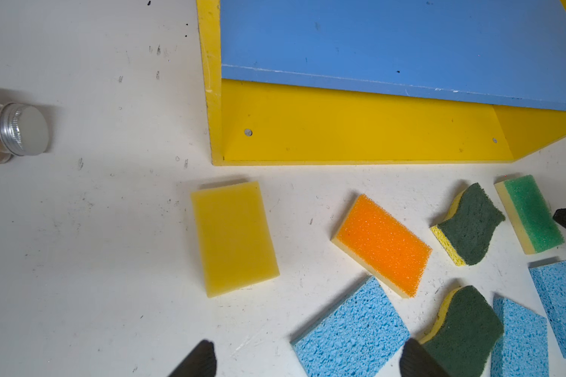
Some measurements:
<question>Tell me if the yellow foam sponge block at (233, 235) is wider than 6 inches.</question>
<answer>No</answer>
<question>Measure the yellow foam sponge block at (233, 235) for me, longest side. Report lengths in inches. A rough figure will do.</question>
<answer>4</answer>
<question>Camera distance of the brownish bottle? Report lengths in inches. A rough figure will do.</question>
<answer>9</answer>
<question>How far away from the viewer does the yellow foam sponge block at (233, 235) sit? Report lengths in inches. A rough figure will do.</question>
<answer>10</answer>
